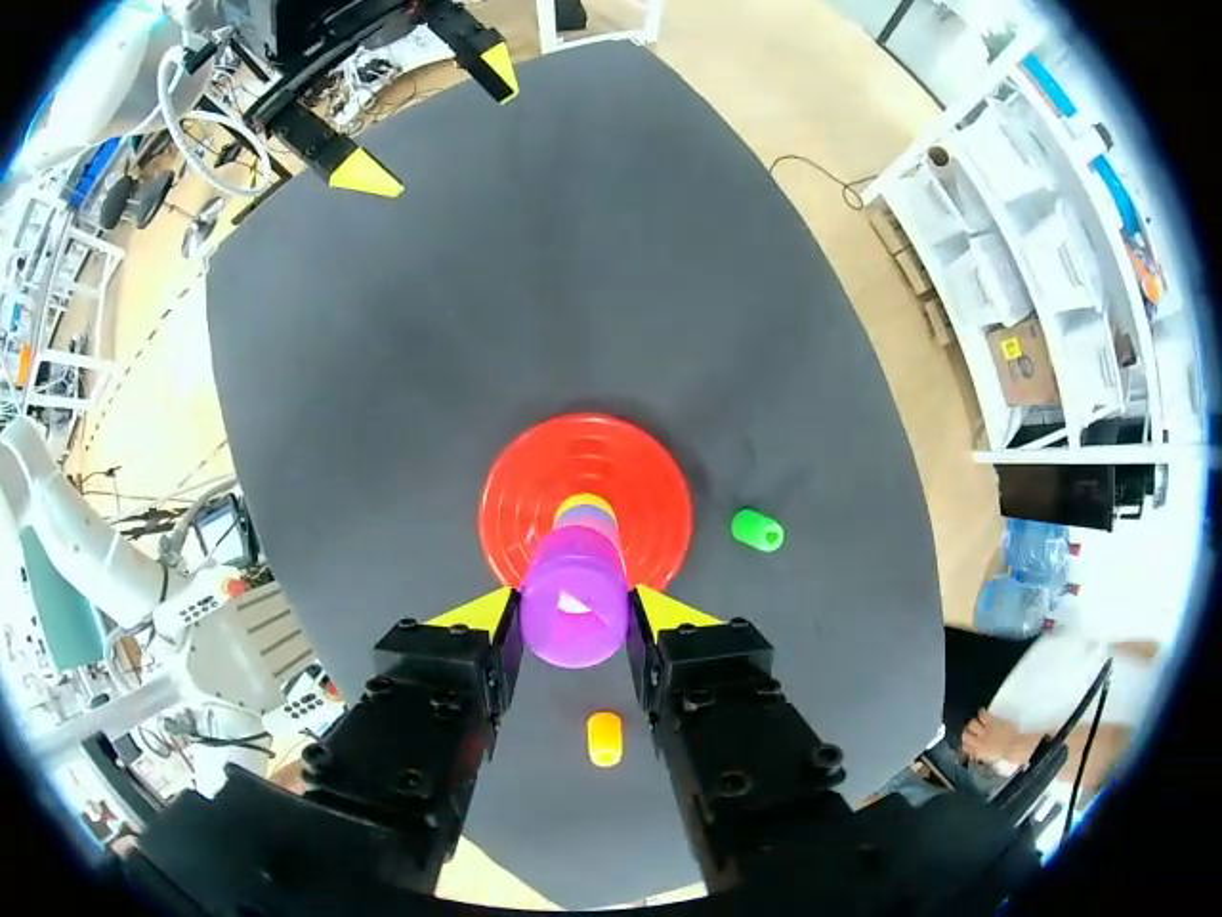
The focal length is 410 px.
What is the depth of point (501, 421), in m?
0.33
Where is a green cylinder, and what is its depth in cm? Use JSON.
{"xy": [757, 530], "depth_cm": 28.9}
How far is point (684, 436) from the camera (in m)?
0.33
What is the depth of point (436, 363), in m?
0.33
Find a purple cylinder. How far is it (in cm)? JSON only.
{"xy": [575, 587], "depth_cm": 9.6}
